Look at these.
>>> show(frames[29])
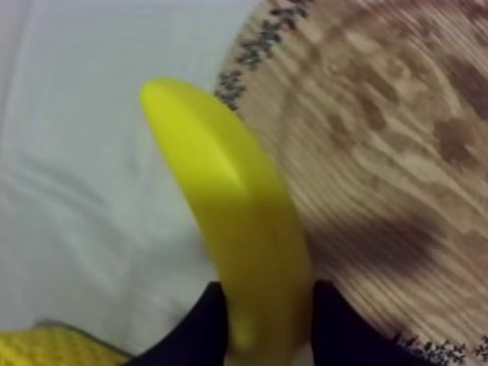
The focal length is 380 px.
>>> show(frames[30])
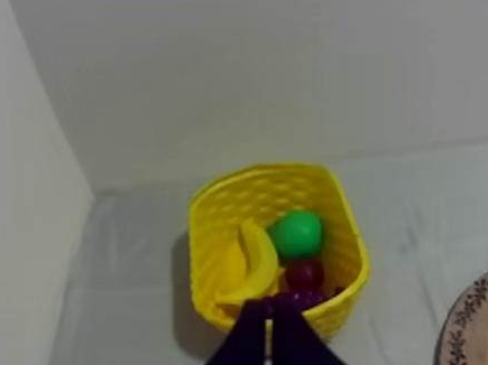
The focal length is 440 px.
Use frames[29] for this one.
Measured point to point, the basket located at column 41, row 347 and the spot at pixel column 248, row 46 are 31 cm apart.
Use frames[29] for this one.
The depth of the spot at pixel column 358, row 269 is 26 cm.
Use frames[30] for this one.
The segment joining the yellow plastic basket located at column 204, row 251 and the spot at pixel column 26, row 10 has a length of 45 cm.
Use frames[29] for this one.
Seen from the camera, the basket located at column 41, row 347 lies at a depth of 27 cm.
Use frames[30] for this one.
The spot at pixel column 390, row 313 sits 48 cm from the camera.
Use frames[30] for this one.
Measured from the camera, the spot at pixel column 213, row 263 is 54 cm away.
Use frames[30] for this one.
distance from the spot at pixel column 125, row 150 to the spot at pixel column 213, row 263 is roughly 28 cm
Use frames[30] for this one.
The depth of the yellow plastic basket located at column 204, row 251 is 53 cm.
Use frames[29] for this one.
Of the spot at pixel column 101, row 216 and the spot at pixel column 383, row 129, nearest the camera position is the spot at pixel column 383, row 129.
